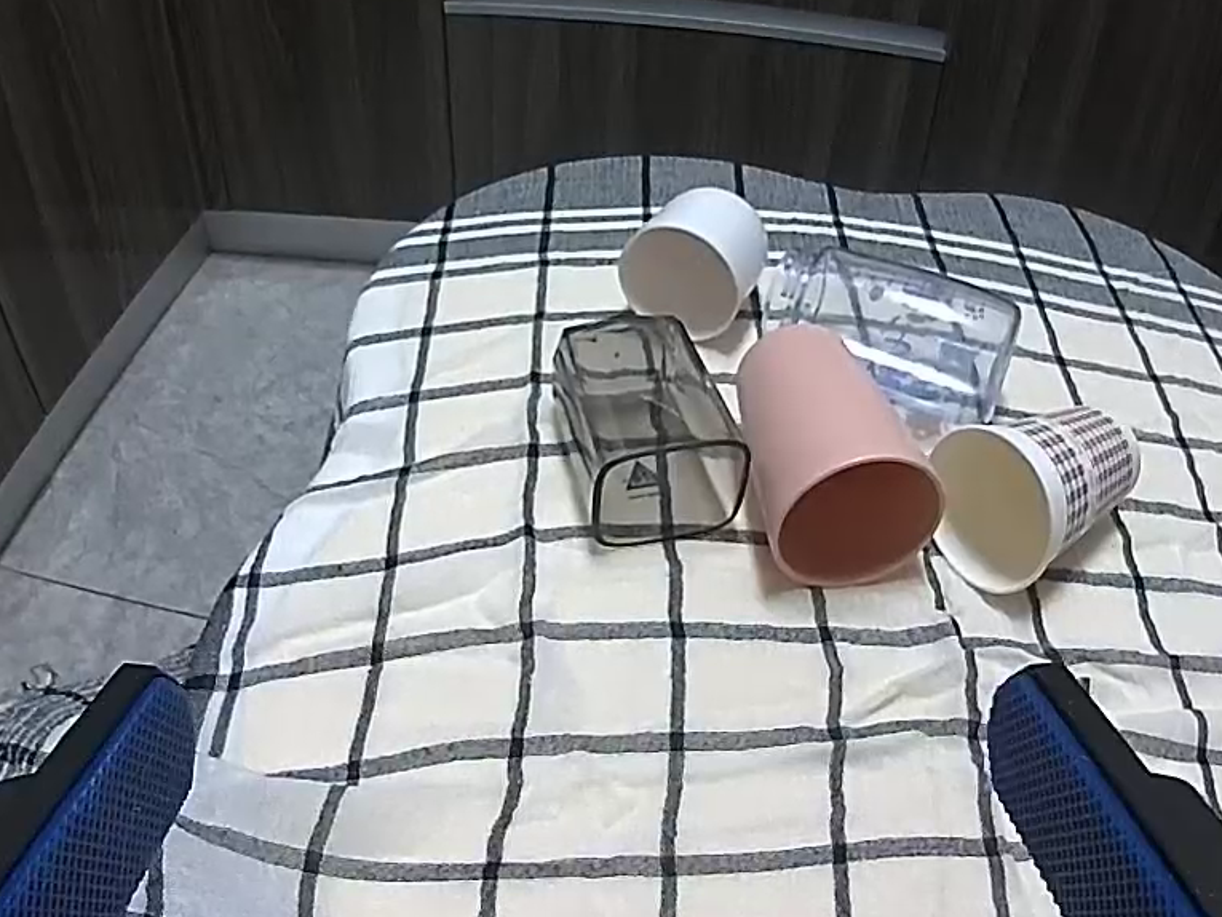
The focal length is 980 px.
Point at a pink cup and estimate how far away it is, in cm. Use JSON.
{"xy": [836, 456], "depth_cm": 36.8}
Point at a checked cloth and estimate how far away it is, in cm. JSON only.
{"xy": [604, 831], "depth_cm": 32.0}
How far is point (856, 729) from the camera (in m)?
0.35
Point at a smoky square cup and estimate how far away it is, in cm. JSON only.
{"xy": [644, 432], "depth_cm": 45.5}
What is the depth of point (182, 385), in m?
1.21
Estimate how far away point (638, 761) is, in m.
0.34
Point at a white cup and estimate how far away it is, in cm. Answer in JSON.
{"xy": [695, 259], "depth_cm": 49.3}
